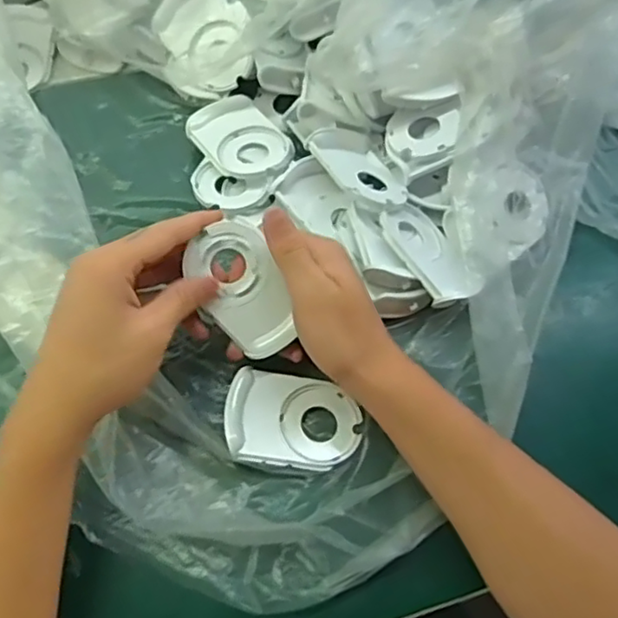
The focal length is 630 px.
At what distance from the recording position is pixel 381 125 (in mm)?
479

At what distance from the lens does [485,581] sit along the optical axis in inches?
13.79

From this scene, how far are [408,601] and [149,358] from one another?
20.0cm

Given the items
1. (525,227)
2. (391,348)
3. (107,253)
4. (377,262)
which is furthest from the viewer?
(525,227)

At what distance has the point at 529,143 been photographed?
46.5 cm

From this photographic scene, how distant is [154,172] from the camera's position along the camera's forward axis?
18.89 inches

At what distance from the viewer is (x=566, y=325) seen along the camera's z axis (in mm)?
434

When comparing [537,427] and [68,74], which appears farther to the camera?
[68,74]

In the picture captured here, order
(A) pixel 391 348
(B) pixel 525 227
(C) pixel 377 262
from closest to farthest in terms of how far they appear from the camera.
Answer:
(A) pixel 391 348
(C) pixel 377 262
(B) pixel 525 227

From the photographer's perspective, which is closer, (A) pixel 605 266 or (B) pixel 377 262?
(B) pixel 377 262

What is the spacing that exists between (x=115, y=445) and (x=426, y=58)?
1.072 ft

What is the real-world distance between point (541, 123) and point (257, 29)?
0.724ft

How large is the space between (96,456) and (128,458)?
18 mm

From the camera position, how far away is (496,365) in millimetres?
397

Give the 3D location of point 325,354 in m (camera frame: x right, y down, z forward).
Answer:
(0.009, 0.026, 0.356)

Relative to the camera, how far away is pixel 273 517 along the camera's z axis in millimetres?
370

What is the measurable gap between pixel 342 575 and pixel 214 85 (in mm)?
366

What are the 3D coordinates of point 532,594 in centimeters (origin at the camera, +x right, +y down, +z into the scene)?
(11.6, 14.8, 32.8)

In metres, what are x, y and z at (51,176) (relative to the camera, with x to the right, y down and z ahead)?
(-0.162, -0.083, 0.393)

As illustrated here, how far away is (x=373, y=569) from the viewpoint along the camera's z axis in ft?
1.16

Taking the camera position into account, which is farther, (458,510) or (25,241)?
(25,241)

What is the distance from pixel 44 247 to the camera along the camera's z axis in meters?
0.39

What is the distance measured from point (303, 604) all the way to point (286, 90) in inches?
14.49
